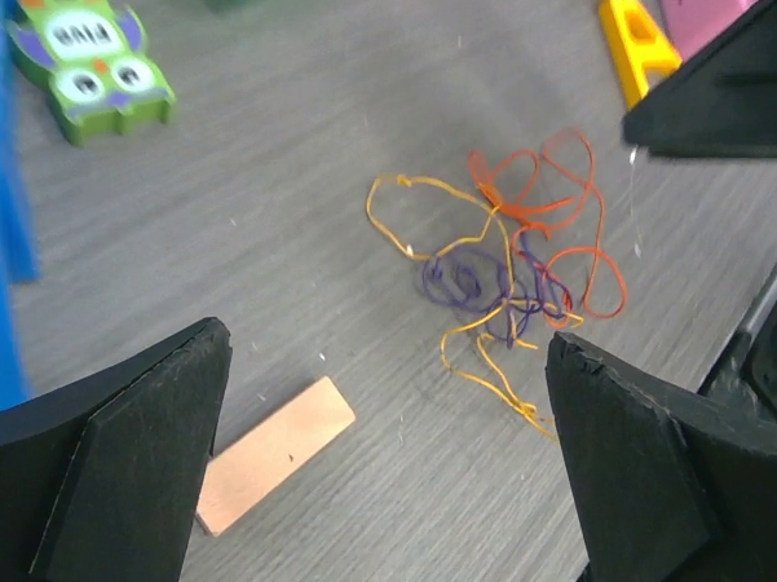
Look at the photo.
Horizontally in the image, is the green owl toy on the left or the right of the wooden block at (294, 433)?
left
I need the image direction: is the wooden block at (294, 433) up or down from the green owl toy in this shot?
down
